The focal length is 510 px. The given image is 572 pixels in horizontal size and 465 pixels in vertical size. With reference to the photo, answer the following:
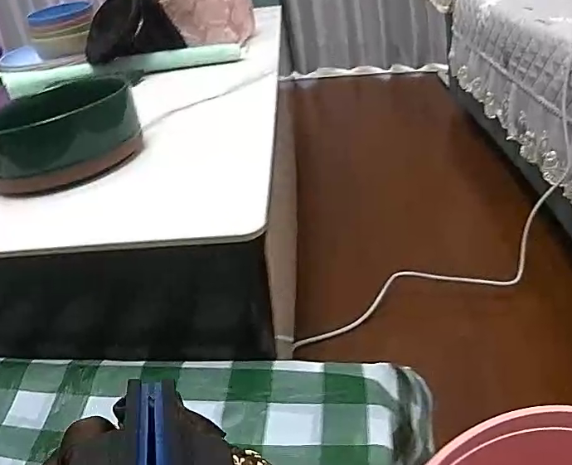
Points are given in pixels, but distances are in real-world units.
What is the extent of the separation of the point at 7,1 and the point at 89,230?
7.171 ft

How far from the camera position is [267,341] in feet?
1.086

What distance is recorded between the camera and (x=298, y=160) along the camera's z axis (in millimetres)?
1408

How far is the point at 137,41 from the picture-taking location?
0.650 meters

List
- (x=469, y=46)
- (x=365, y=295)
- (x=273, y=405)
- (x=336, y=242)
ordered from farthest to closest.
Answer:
(x=469, y=46) → (x=336, y=242) → (x=365, y=295) → (x=273, y=405)

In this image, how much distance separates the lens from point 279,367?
1.067ft

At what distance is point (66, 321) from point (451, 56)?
4.912ft

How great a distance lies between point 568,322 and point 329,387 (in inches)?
25.55

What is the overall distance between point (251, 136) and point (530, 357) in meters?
0.574

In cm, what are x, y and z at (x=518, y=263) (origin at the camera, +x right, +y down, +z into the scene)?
(45.6, 5.0, 91.4)

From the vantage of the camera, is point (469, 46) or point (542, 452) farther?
point (469, 46)

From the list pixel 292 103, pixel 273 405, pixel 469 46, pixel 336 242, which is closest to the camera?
pixel 273 405

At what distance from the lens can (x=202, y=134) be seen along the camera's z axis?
43.3 centimetres

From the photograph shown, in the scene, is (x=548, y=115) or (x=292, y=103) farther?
(x=292, y=103)

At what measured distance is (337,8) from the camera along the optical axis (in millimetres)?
1987

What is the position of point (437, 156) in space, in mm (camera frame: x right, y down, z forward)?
(424, -209, 1357)

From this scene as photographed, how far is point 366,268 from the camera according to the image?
94.5 centimetres

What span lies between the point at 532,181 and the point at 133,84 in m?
0.865

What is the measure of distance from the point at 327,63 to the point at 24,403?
2.030m

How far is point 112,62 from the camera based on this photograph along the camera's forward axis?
67.6cm

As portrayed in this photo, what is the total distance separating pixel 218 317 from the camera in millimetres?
316

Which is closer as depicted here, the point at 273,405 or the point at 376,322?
the point at 273,405

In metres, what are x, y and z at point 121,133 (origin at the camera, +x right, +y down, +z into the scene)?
(-0.128, -0.081, 0.386)
